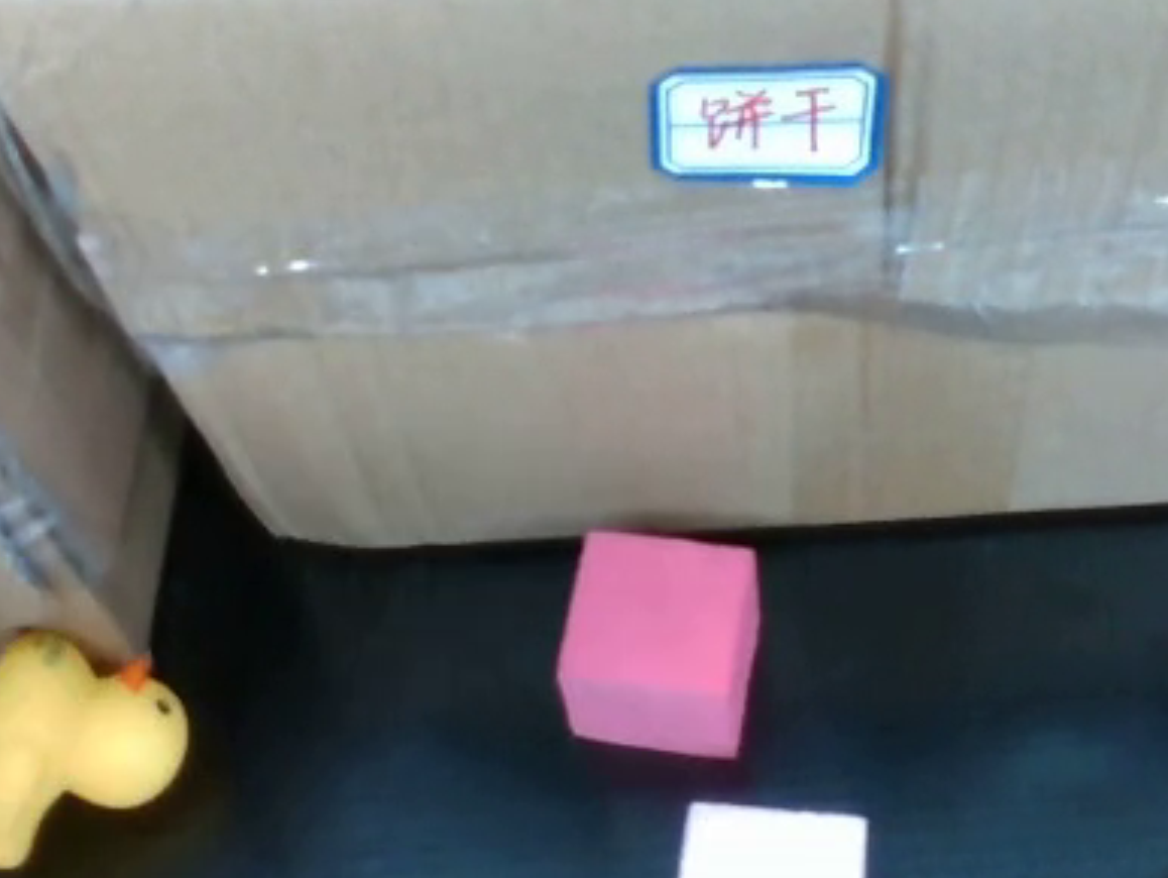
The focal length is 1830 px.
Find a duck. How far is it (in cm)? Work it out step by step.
Location: (52, 731)
Edge pixels: (12, 867), (103, 676)
Apparent size = sqrt((103 - 12)**2 + (867 - 676)**2) = 212 px
Real size ~ 4.5 cm
Distance from the camera = focal length * real size / apparent size = 1830 * 4.5 / 212 = 38.8 cm
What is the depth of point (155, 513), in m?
0.444
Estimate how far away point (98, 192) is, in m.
0.335
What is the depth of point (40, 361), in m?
0.378
